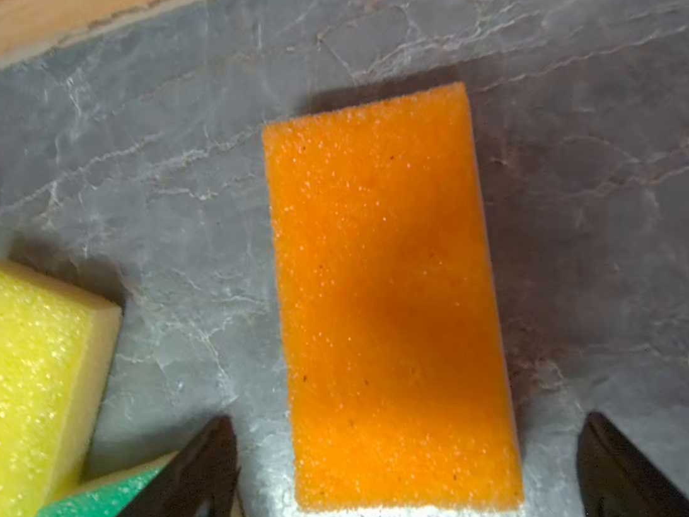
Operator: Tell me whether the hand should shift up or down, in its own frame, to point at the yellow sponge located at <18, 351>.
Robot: down
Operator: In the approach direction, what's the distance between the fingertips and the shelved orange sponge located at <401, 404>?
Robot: 2.6 cm
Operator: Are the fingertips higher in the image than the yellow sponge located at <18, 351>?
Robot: no
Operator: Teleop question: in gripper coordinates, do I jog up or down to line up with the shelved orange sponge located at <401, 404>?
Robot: down
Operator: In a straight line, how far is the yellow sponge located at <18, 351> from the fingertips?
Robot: 15.3 cm
